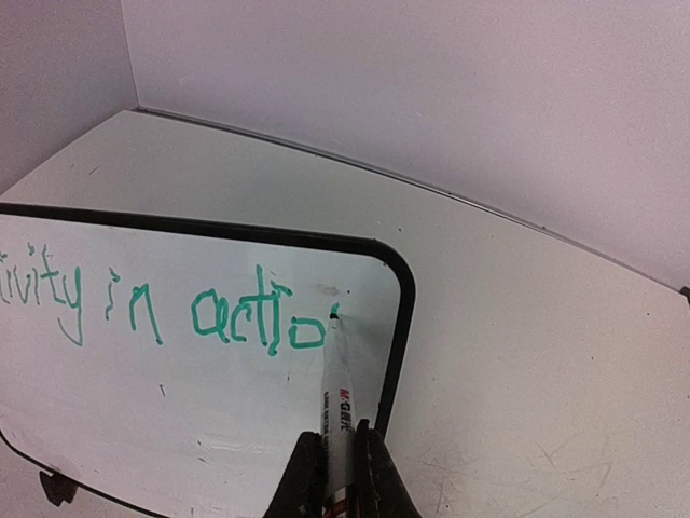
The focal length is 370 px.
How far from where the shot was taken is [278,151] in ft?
1.778

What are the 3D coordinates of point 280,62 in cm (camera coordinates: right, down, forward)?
(-8.6, -30.6, 50.9)

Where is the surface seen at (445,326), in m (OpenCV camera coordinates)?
(0.106, 0.063, 0.349)

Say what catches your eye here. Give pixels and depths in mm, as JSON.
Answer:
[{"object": "white marker", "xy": [337, 394], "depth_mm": 99}, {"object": "board", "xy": [216, 421], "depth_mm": 155}]

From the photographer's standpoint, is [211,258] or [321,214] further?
[321,214]

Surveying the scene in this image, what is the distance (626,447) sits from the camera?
0.257 meters

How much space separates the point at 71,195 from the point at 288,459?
51.7cm

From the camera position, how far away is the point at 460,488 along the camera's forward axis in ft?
0.799

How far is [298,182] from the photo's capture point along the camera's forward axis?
48.7 centimetres

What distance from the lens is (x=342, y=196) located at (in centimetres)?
47.3

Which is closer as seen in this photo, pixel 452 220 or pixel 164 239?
pixel 164 239

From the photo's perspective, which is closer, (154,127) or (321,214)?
(321,214)

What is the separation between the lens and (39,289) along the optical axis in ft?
0.478

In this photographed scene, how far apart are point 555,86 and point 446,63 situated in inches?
5.54

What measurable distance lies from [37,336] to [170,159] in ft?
1.399

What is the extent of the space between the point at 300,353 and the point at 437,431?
19.8 cm

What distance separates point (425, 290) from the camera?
0.378m

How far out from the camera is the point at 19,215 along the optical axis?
136 mm
